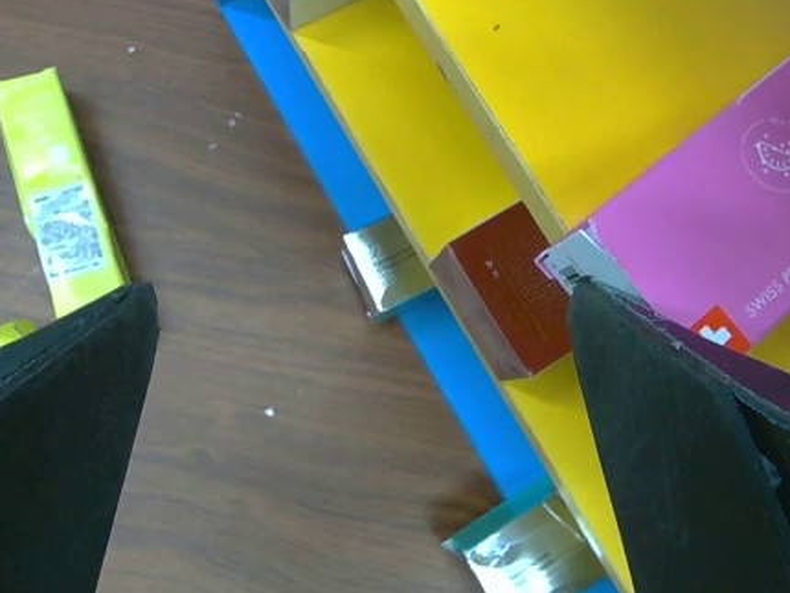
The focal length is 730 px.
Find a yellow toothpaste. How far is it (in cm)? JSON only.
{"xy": [65, 215], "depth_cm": 40.4}
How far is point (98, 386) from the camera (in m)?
0.12
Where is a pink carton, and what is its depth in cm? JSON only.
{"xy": [763, 202], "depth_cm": 14.2}
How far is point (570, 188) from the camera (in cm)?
17.1
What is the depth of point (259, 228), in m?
0.44
